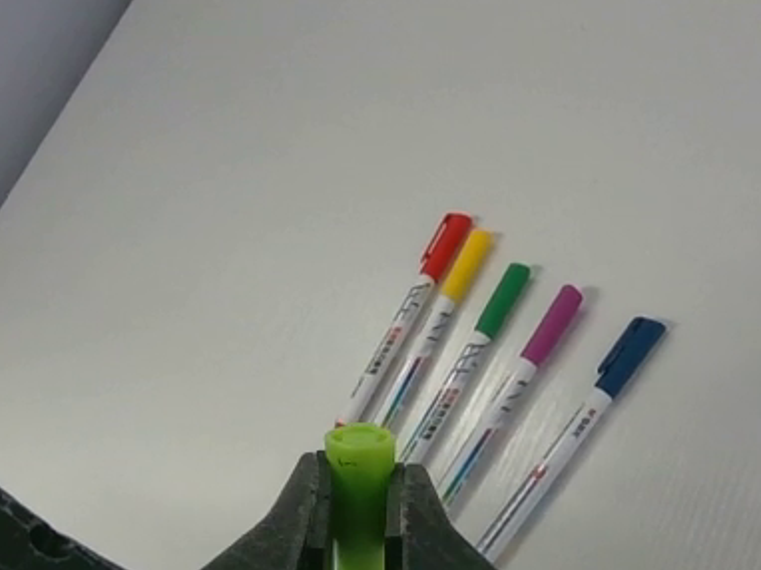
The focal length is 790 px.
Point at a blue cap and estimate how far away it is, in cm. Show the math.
Location: (618, 367)
Opposite edges: (602, 390), (652, 321)
Span in the image = sqrt((652 - 602)^2 + (390 - 321)^2) = 85 px
Real span ≈ 3.9 cm
Depth = focal length * real span / span in the image = 790 * 3.9 / 85 = 36.2 cm
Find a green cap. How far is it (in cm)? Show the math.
Location: (516, 276)
Opposite edges: (484, 333), (523, 265)
Span in the image = sqrt((523 - 484)^2 + (333 - 265)^2) = 78 px
Real span ≈ 4.0 cm
Depth = focal length * real span / span in the image = 790 * 4.0 / 78 = 40.5 cm
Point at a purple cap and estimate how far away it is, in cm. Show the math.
Location: (556, 321)
Opposite edges: (530, 362), (576, 289)
Span in the image = sqrt((576 - 530)^2 + (362 - 289)^2) = 86 px
Real span ≈ 4.1 cm
Depth = focal length * real span / span in the image = 790 * 4.1 / 86 = 37.7 cm
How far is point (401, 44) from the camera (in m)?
0.531
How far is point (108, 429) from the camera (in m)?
0.516
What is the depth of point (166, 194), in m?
0.593
